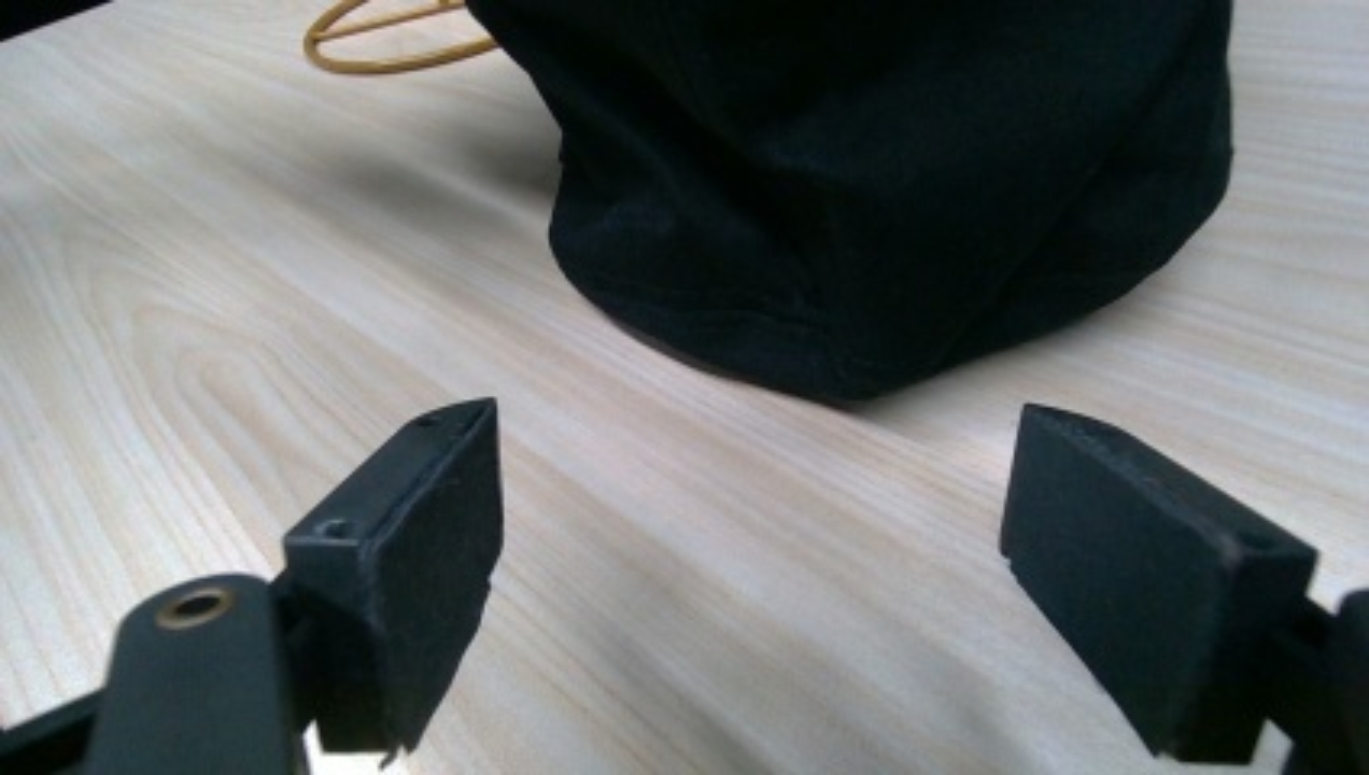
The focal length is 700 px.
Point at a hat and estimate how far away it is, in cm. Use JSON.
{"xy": [889, 179], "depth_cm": 12.6}
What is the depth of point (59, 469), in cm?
18.7
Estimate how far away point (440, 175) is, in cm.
26.1
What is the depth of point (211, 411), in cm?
19.2
